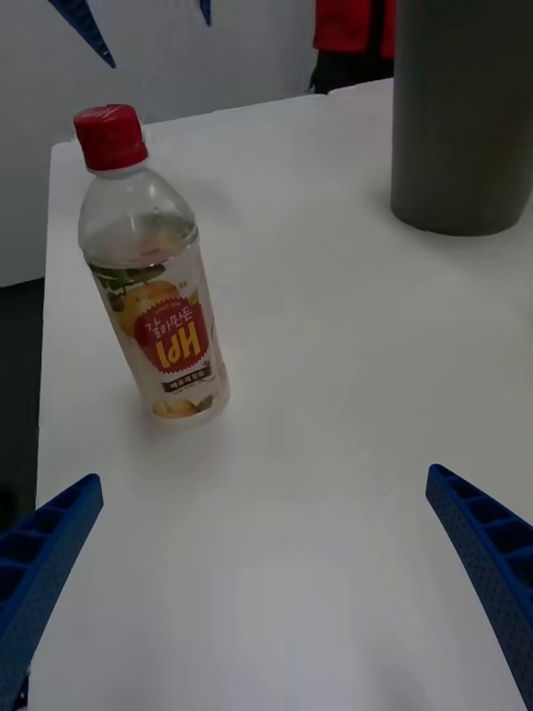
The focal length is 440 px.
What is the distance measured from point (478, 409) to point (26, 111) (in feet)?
5.73

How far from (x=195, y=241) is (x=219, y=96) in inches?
66.46

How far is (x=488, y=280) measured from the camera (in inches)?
17.16

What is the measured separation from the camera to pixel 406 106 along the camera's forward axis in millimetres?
442

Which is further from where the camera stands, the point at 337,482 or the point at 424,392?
the point at 424,392

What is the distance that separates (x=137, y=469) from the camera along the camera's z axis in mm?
298

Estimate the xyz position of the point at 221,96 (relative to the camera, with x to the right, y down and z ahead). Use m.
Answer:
(-0.155, -1.005, 1.653)

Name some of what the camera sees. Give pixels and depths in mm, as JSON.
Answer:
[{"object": "plastic bottle", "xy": [170, 333], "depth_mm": 265}]

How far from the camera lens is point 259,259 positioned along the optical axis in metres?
0.49

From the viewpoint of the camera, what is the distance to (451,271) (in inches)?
17.76

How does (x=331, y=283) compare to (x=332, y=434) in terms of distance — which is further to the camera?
(x=331, y=283)

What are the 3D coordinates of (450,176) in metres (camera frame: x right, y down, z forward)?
(0.196, -0.191, 0.451)

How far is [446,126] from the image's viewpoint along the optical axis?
420 mm

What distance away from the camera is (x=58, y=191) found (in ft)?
2.22

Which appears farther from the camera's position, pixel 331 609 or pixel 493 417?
pixel 493 417

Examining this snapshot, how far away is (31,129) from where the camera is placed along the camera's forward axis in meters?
1.51

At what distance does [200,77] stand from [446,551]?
70.74 inches

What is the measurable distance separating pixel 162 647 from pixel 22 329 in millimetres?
1735
